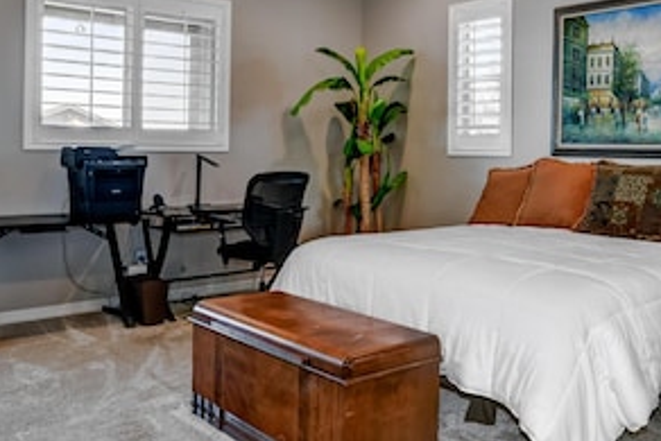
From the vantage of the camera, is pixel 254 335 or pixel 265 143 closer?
pixel 254 335

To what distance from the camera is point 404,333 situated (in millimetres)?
2764

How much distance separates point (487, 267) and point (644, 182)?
158cm

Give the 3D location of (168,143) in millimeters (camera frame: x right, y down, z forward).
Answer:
(-1244, -612, 5628)

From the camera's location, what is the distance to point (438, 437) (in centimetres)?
287

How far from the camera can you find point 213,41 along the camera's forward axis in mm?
5794

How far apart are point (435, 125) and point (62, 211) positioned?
302cm

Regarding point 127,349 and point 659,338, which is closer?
point 659,338

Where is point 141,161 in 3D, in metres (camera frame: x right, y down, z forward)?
(-1.24, -0.40, 4.83)

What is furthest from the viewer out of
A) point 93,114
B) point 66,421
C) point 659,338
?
point 93,114

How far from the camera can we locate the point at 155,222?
5213mm

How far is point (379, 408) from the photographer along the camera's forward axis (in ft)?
8.46

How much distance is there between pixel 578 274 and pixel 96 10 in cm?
392

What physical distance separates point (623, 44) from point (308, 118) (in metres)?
2.87

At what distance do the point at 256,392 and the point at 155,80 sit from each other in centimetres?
329

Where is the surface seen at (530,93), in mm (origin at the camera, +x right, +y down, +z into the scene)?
(1510, -958, 5269)

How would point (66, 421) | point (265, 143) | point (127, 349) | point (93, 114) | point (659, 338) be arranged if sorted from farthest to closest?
point (265, 143) → point (93, 114) → point (127, 349) → point (66, 421) → point (659, 338)

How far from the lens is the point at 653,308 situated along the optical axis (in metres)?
2.81

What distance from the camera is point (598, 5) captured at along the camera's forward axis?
4.71m

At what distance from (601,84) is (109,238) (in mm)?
3476

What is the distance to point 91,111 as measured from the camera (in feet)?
17.2

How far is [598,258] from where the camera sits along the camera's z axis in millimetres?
3253

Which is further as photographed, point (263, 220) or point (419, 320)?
point (263, 220)
